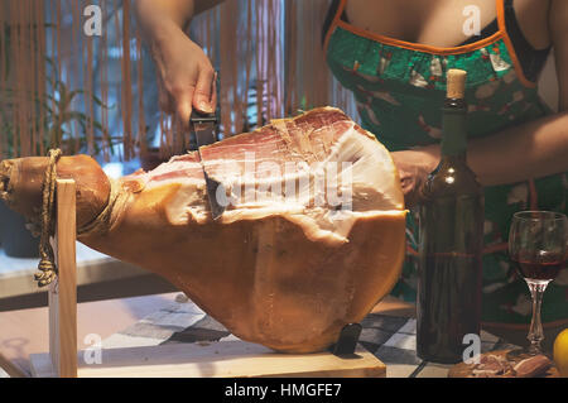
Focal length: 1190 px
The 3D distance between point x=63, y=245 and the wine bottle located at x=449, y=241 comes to 44 centimetres.
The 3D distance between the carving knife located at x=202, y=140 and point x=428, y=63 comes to 31 centimetres.
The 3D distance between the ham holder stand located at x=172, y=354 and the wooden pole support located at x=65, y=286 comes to 18 centimetres.
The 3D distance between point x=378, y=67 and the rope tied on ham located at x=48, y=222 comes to 50 centimetres.
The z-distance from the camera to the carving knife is 140 centimetres.
